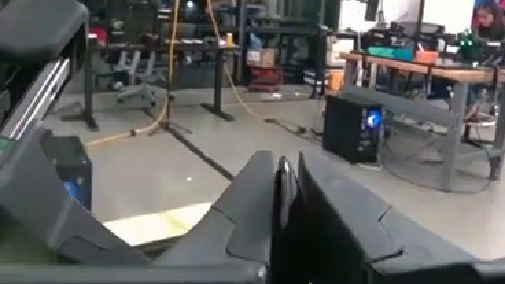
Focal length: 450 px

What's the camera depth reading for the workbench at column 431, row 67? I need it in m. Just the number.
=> 3.15
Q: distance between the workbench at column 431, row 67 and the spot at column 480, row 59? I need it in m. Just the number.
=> 0.39
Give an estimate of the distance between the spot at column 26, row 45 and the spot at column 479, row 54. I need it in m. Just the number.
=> 3.56
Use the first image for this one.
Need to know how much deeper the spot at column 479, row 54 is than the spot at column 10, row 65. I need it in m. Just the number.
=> 3.05
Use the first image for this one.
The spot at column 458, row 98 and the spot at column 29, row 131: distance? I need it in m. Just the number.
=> 3.27
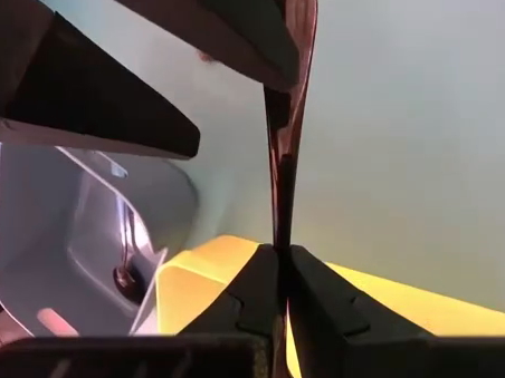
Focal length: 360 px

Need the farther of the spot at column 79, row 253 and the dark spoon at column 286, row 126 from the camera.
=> spot at column 79, row 253
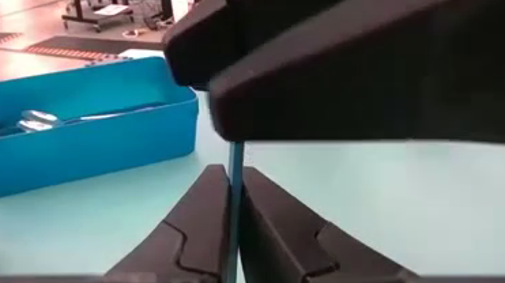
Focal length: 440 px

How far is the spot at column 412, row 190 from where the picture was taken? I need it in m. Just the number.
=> 0.43
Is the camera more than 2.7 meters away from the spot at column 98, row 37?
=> yep
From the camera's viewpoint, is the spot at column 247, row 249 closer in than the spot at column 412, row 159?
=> yep
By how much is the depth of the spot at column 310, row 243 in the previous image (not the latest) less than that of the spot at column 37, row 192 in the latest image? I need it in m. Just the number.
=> 0.17
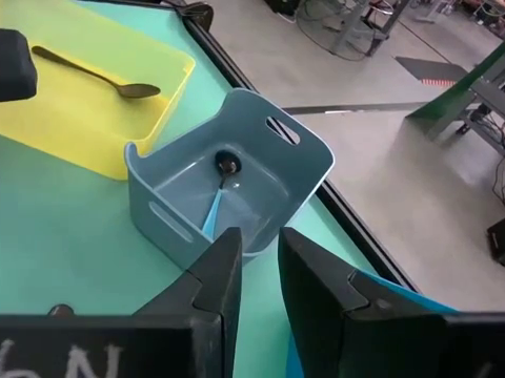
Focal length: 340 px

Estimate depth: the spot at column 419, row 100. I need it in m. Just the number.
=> 3.16
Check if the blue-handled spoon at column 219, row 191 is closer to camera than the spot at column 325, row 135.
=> yep
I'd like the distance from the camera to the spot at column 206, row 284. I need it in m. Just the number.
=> 0.07
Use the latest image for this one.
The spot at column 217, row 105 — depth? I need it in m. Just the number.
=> 0.50
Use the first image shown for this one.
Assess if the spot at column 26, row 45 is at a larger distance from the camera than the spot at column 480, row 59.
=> nope
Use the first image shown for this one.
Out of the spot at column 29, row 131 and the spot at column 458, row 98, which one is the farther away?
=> spot at column 458, row 98
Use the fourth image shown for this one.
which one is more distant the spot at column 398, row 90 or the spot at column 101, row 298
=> spot at column 398, row 90
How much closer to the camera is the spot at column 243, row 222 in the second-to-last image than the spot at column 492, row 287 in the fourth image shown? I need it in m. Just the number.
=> 1.77
